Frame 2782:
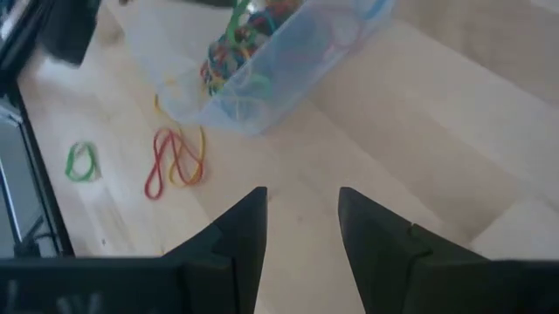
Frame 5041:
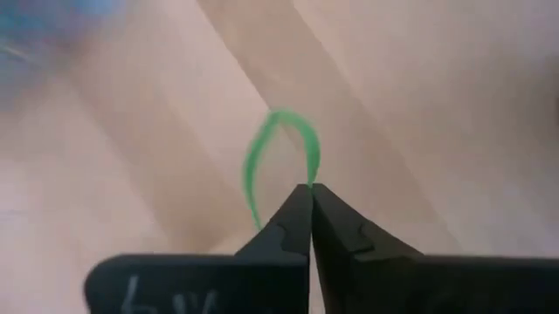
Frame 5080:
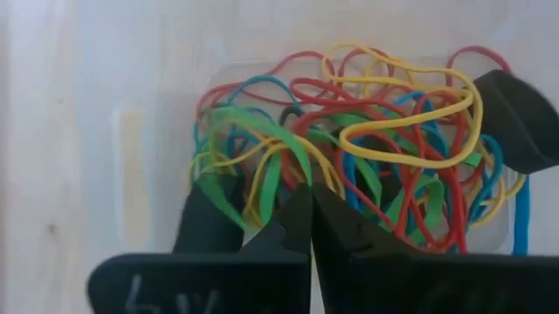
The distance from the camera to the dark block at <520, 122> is 5.2 in.
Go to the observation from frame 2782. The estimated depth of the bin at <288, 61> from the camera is 10.0 in.
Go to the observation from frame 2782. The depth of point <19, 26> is 19.9 in.
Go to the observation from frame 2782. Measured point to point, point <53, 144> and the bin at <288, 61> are 15.4 in apart.
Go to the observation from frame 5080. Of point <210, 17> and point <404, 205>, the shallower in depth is point <404, 205>.
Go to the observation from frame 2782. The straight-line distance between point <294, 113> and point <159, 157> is 6.4 in.
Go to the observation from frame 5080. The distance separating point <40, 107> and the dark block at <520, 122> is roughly 10.4 in.
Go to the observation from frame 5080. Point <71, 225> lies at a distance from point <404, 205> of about 7.5 in.
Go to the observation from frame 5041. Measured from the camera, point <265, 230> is 2.8 in away.
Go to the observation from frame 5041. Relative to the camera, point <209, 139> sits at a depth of 6.4 in.
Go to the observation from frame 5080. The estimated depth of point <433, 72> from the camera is 6.2 in.
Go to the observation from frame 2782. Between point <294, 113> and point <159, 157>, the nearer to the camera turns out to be point <294, 113>.
